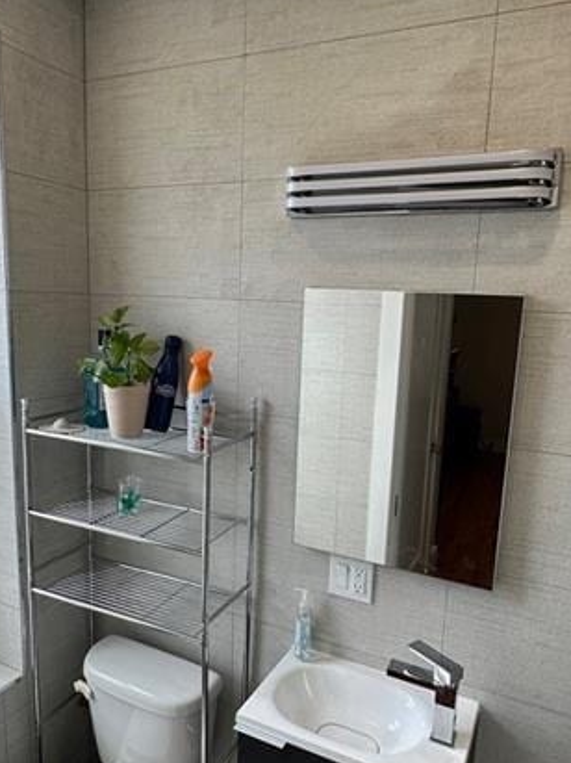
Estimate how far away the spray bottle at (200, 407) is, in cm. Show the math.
Endpoints: (201, 349), (200, 453)
True span: about 24.5 cm
Span in pixels = sqrt((201 - 200)^2 + (453 - 349)^2) = 104 px
Focal length: about 580 px
Distance from the camera = focal length * true span / span in pixels = 580 * 24.5 / 104 = 136.6 cm
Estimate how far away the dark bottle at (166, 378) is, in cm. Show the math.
Endpoints: (175, 335), (157, 433)
True span: about 27.1 cm
Span in pixels = sqrt((175 - 157)^2 + (433 - 335)^2) = 100 px
Distance from the camera = focal length * true span / span in pixels = 580 * 27.1 / 100 = 157.2 cm
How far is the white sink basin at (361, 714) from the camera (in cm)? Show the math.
Endpoints: (273, 686), (430, 731)
True span: about 39.7 cm
Span in pixels = sqrt((430 - 273)^2 + (731 - 686)^2) = 163 px
Distance from the camera = focal length * true span / span in pixels = 580 * 39.7 / 163 = 141.3 cm
